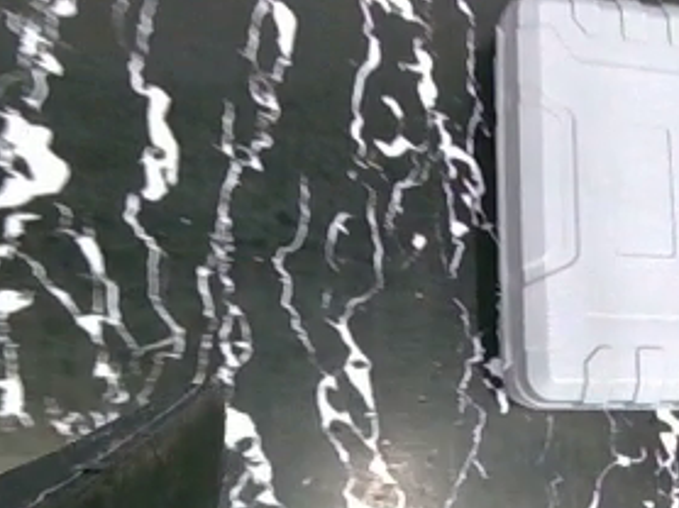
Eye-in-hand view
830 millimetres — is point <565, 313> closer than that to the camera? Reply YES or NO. YES
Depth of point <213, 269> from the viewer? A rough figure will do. Roughly 442 millimetres.
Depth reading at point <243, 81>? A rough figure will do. It's about 463 millimetres away.
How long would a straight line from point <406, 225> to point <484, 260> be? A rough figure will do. Somewhere around 42 millimetres.
